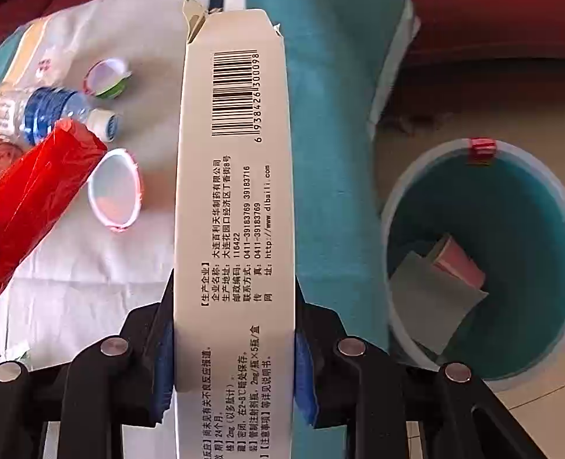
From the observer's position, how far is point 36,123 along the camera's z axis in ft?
0.849

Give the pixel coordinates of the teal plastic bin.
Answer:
(402, 218)

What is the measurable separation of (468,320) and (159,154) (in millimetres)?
475

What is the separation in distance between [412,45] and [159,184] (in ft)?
1.371

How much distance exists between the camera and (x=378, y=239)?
0.807ft

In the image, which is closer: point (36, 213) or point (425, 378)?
point (425, 378)

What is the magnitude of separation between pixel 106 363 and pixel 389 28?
51.4 cm

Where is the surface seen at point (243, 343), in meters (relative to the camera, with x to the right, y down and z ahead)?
(-0.009, 0.028, 0.084)

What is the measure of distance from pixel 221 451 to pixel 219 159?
0.079 meters

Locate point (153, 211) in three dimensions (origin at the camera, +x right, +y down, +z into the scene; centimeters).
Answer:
(-10.2, -1.4, 27.2)

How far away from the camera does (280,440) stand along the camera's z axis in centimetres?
8.5

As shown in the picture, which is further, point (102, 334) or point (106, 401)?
point (102, 334)

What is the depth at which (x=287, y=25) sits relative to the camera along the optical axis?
0.322 m

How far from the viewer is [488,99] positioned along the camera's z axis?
0.614m

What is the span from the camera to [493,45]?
45.2cm

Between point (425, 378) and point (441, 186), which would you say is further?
point (441, 186)

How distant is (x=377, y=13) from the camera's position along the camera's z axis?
0.421m

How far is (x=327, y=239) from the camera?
0.800 feet
